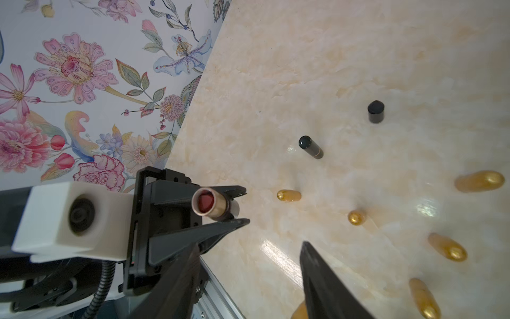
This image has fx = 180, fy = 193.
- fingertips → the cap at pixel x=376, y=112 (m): 0.269
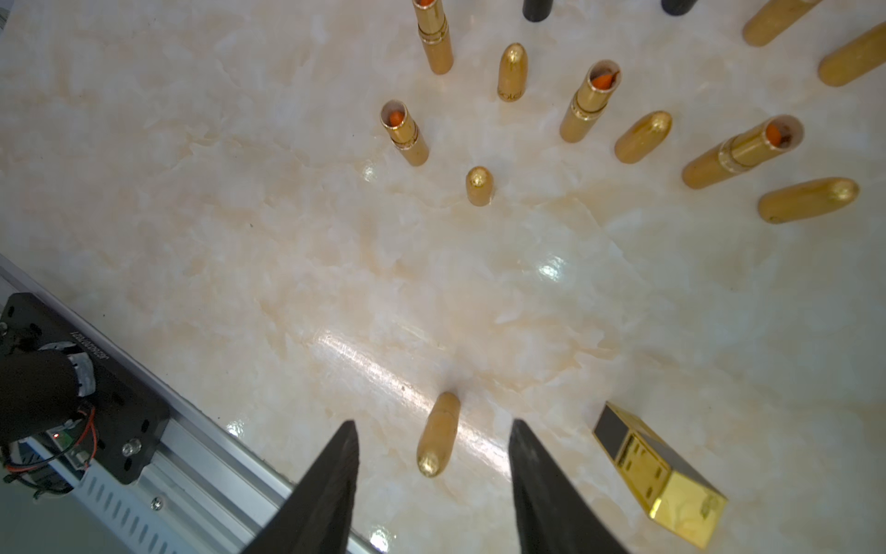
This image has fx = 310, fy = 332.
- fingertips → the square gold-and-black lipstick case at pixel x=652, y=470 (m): 0.119
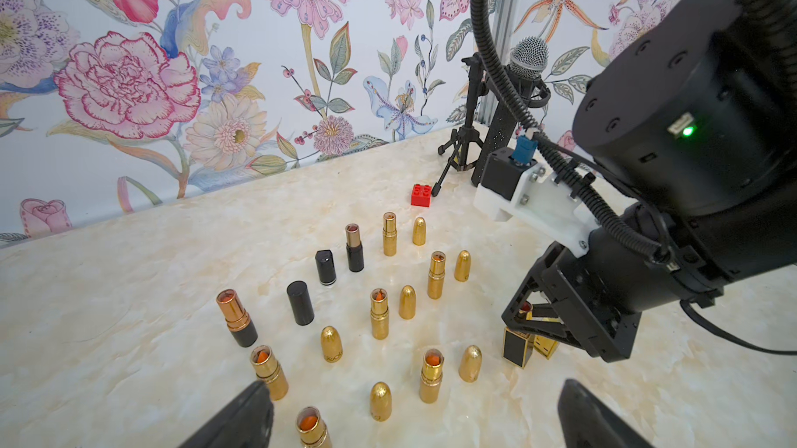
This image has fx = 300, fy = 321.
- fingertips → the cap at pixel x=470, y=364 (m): 0.200
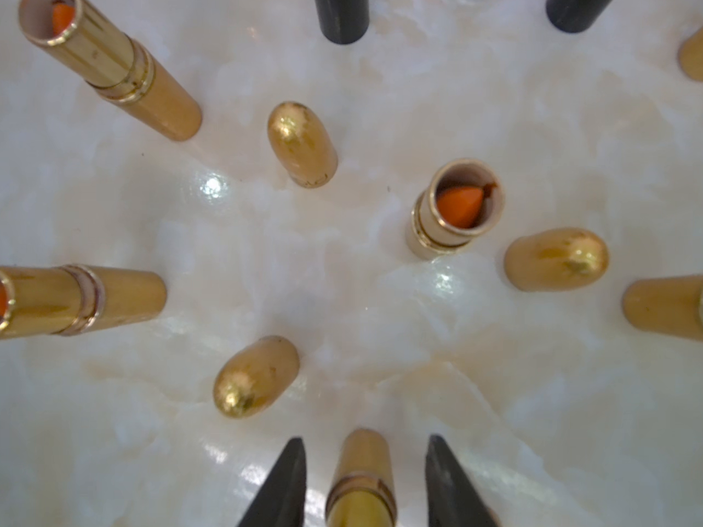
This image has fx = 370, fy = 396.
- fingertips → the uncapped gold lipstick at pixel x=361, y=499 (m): 0.009
